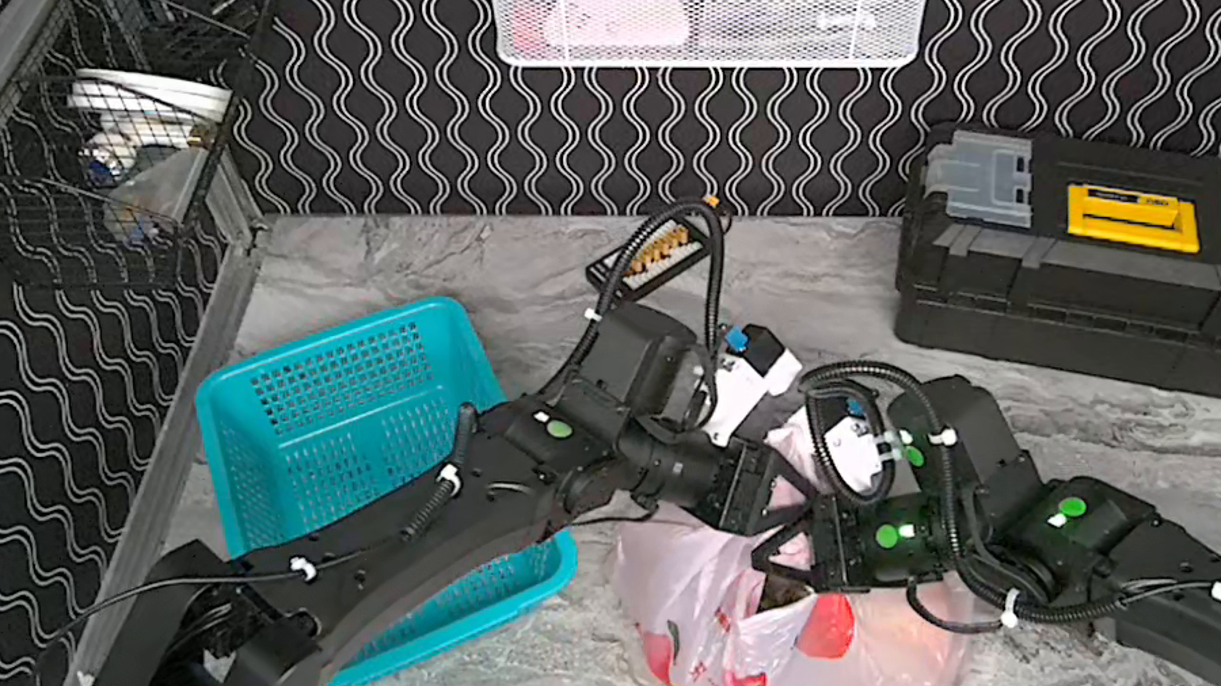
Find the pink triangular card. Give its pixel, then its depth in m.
(593, 7), 0.889 m
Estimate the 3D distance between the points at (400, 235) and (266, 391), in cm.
29.7
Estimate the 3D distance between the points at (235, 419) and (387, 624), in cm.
52.6
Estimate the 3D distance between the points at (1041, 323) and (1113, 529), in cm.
45.1
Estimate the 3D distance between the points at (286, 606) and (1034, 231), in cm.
76.9
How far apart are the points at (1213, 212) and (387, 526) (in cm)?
85.3
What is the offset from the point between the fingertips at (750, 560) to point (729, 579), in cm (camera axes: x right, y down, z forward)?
-1.5, 2.0, 2.2
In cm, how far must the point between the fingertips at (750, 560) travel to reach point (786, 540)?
3.9
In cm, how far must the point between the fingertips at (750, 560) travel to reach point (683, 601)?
7.3
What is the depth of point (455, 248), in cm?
120.4
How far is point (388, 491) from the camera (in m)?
0.55
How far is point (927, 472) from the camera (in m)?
0.64
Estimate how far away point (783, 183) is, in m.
1.24
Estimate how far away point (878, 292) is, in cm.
115.7
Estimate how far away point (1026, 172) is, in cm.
103.4
